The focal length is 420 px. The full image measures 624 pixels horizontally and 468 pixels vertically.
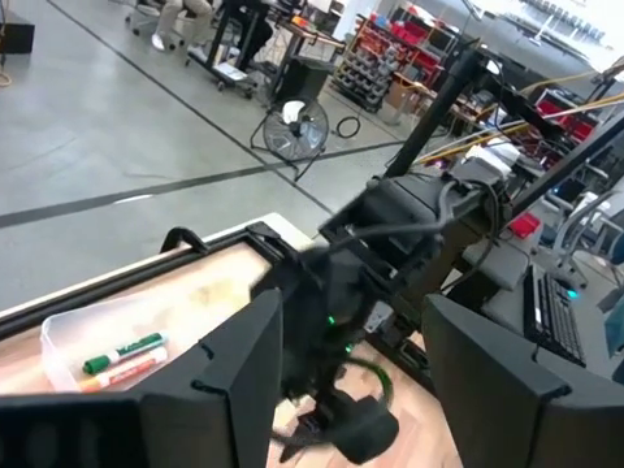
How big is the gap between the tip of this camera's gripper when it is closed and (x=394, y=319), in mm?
737

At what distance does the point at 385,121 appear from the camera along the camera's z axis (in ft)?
18.66

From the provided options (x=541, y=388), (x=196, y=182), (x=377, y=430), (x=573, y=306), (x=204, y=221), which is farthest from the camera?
(x=196, y=182)

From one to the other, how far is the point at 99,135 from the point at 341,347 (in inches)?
107.73

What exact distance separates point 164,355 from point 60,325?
0.439 ft

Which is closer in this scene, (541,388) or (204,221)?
(541,388)

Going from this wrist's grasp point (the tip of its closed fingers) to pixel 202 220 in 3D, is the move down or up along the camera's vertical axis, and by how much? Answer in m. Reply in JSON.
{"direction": "up", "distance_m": 0.097}

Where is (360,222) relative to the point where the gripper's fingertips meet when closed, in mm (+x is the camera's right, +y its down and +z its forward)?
(28, -29, 239)

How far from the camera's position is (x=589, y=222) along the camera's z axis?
341.4cm

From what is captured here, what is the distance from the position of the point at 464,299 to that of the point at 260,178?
2.31m

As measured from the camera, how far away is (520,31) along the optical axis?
460.5 centimetres

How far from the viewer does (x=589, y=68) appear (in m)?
4.42

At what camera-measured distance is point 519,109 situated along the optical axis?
1064mm

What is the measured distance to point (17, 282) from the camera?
157.5cm

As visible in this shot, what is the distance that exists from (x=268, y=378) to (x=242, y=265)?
2.454ft

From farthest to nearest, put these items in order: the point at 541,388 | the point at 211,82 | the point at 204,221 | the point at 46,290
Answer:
the point at 211,82 > the point at 204,221 > the point at 46,290 > the point at 541,388

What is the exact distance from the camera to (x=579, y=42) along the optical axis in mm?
4393

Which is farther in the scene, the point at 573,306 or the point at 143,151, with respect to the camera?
the point at 143,151

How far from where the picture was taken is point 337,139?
455.6cm

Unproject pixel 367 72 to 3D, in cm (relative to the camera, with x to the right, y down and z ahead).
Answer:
(68.4, -200.0, 520.2)

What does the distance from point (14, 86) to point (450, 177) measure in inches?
122.60

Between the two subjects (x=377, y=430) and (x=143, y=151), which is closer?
(x=377, y=430)

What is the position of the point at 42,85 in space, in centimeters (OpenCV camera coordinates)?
(-179.1, -98.8, 281.0)

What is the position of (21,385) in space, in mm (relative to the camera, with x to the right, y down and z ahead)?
(-327, 170, 473)

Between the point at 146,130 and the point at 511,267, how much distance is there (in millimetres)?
2624

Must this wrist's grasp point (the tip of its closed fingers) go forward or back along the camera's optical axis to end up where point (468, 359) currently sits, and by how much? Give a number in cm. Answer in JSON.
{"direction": "back", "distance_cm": 2.9}

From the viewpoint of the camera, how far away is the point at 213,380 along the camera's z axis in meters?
0.06
